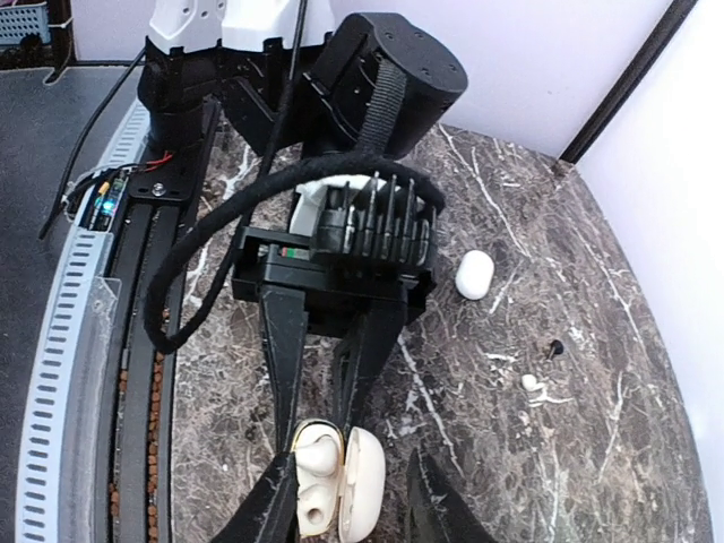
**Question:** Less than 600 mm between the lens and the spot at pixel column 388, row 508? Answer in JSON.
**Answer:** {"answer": true}

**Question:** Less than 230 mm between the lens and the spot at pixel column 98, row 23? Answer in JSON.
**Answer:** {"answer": false}

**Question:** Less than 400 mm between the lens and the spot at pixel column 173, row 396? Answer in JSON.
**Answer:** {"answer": true}

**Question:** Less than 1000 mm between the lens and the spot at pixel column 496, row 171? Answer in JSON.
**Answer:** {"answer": true}

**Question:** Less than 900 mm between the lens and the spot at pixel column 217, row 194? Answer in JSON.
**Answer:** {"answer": true}

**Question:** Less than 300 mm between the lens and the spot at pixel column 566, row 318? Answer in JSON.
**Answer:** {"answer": false}

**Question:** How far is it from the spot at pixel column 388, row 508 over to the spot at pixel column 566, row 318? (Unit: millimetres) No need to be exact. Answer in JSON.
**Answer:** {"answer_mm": 332}

